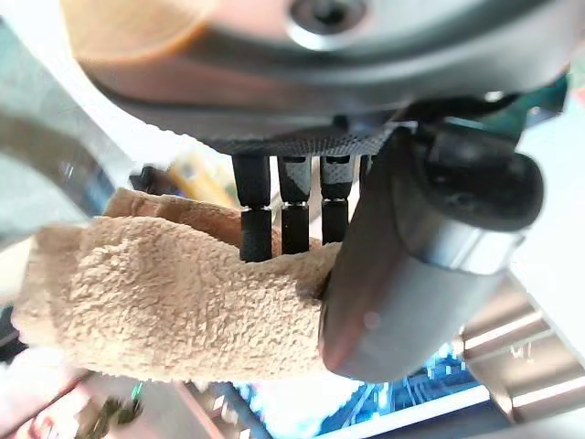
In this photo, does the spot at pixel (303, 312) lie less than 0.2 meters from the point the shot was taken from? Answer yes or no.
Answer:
yes
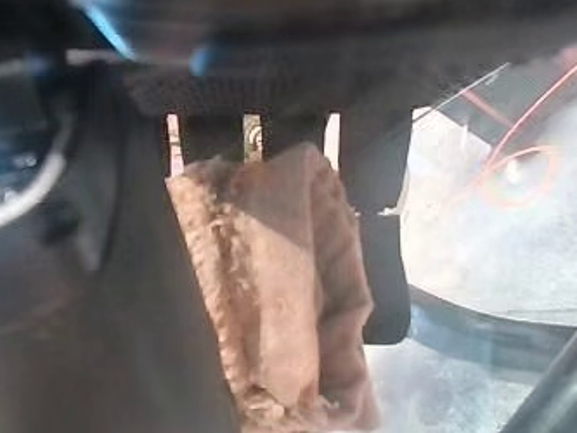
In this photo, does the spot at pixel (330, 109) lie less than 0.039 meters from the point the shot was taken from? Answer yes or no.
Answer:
no
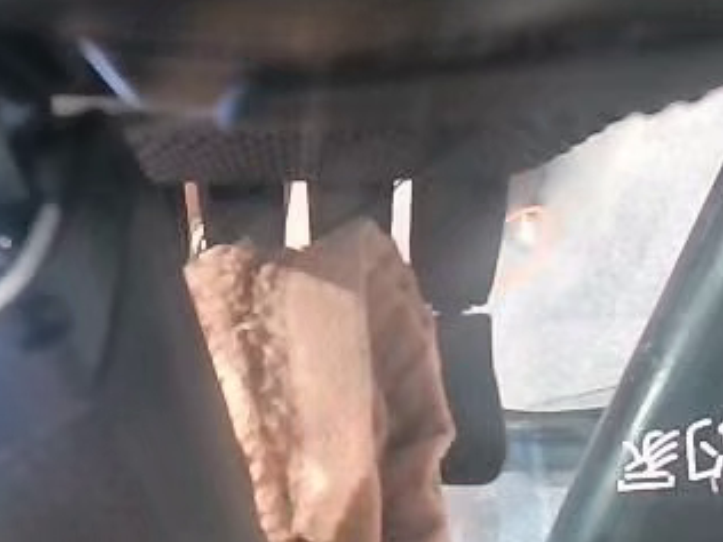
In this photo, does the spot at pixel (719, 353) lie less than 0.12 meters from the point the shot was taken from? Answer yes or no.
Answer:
no
